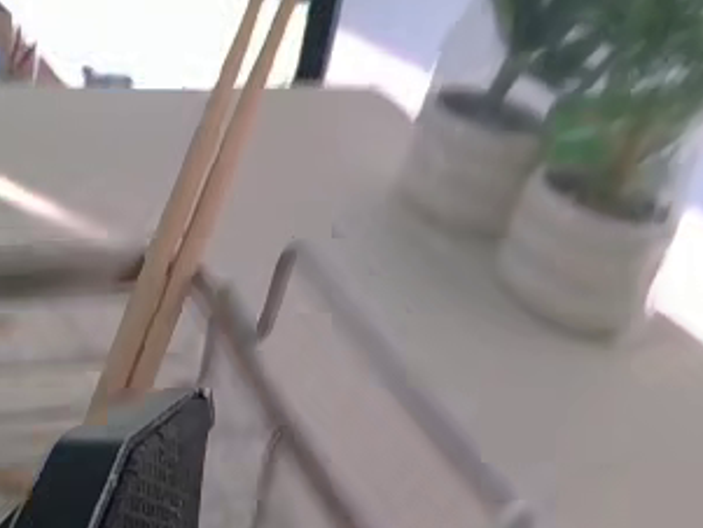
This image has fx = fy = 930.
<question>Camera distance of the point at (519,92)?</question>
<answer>Approximately 625 mm.</answer>
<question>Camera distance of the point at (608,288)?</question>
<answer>Approximately 583 mm.</answer>
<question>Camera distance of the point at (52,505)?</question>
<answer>Approximately 68 mm.</answer>
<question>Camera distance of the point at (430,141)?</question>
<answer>Approximately 656 mm.</answer>
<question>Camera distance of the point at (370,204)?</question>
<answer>Approximately 693 mm.</answer>
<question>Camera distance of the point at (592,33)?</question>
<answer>Approximately 566 mm.</answer>
